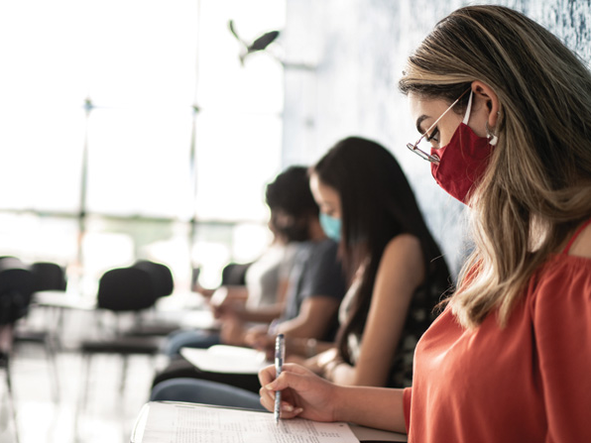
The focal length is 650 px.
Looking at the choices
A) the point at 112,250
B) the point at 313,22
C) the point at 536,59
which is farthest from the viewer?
the point at 112,250

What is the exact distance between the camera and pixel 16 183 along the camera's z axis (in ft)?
22.3

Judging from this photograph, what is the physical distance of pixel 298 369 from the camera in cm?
119

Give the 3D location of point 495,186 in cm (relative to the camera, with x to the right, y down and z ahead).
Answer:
(27, -5, 89)

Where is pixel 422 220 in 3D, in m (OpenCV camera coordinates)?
(0.34, 0.00, 1.74)

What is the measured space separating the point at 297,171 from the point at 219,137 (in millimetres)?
3959

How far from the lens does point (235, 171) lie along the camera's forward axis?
6.94m

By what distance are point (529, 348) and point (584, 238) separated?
6.1 inches

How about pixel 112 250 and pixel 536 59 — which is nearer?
pixel 536 59

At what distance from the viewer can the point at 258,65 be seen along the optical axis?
7093mm

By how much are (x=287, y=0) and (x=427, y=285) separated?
644cm

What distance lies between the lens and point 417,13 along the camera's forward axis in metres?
2.27

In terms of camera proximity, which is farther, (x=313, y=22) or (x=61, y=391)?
(x=313, y=22)

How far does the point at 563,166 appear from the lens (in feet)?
2.84

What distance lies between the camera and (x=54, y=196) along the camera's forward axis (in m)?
6.84

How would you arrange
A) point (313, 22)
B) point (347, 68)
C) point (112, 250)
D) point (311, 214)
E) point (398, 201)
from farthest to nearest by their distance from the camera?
point (112, 250), point (313, 22), point (347, 68), point (311, 214), point (398, 201)

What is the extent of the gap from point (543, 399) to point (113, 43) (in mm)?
6814

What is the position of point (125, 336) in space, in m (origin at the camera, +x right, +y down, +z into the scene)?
(-1.30, 0.88, 4.99)

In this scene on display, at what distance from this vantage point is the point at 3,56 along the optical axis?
6.91 m

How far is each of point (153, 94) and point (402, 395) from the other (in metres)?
6.20

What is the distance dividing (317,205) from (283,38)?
15.9 feet

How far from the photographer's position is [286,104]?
7058 mm

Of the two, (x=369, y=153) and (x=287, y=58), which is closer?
(x=369, y=153)
